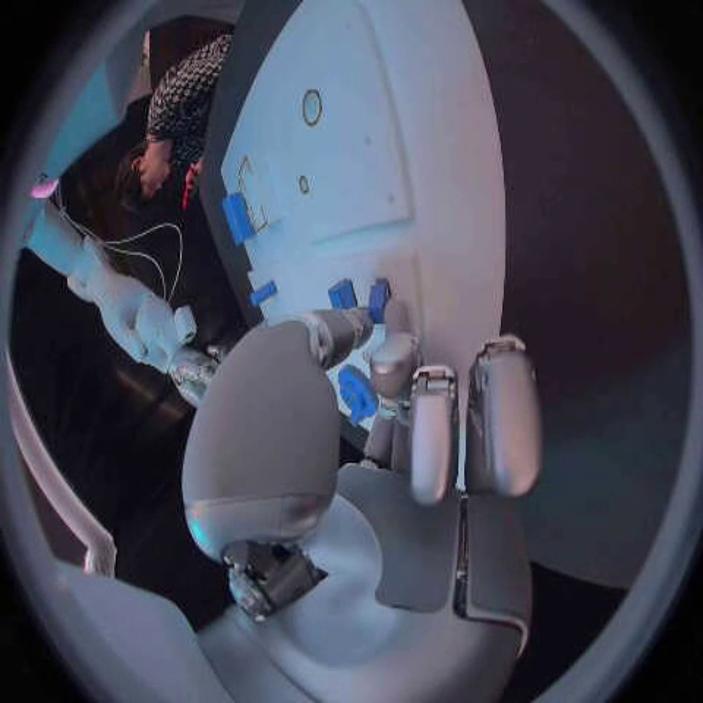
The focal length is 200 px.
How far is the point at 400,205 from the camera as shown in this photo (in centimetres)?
10.1

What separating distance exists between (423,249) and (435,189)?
30 mm

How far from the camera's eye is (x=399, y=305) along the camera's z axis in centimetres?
12.8

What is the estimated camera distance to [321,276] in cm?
18.8

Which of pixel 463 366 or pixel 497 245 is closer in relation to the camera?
pixel 497 245

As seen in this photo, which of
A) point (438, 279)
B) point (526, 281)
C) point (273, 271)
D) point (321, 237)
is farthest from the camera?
point (273, 271)

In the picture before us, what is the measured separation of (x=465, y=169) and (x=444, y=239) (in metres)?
0.034

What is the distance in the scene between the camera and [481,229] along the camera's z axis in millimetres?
84

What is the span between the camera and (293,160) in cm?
13.4

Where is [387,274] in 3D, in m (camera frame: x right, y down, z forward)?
(0.023, -0.043, 0.134)

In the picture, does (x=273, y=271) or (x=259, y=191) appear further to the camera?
(x=273, y=271)

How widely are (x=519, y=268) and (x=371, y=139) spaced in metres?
0.100

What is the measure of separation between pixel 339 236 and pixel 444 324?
3.84 inches

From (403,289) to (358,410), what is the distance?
0.147 meters

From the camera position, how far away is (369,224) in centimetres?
12.1

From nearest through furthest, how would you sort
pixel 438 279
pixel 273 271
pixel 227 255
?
1. pixel 438 279
2. pixel 273 271
3. pixel 227 255

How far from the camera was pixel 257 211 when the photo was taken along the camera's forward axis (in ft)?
0.617

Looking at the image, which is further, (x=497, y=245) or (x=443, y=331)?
(x=443, y=331)

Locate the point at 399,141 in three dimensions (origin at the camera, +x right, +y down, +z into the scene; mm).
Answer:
(25, -93, 85)

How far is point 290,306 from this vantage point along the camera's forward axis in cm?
26.1

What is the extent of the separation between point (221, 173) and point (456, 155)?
14.09 inches

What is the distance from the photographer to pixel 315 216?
0.150 meters

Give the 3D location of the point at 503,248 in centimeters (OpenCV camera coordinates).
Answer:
(7.7, -4.3, 8.1)
